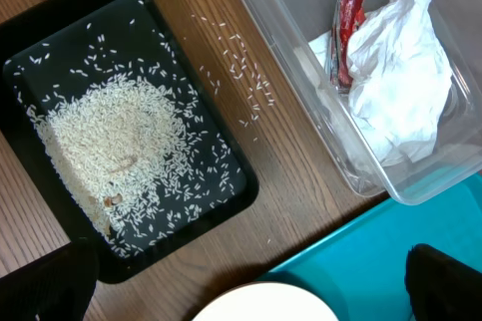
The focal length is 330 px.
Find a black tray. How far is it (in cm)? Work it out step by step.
Position in the image: (16, 38)
Edges: (40, 5), (182, 245)
Size in the image = √((182 - 40)² + (245 - 5)²) = 279 px
True size ≈ 27.6 cm
Depth = focal length × true size / size in the image = 330 × 27.6 / 279 = 32.6 cm
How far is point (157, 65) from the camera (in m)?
0.349
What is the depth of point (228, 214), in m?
0.353
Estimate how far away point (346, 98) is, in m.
0.341
